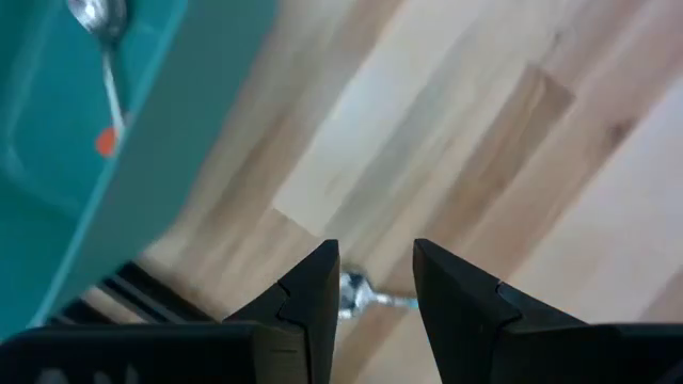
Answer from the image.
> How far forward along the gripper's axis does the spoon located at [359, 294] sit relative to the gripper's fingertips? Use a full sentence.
The forward offset of the spoon located at [359, 294] from the gripper's fingertips along the tool axis is 0.116 metres.
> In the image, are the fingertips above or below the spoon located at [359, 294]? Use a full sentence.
In the image, the fingertips are above the spoon located at [359, 294].
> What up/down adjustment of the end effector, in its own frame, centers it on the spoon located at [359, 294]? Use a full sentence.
The up/down move of the end effector in its own frame that lines it up with the spoon located at [359, 294] is 0.099 metres down.
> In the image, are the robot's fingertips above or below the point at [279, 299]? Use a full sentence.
In the image, the robot's fingertips are above the point at [279, 299].
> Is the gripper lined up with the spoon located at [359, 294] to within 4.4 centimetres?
nope
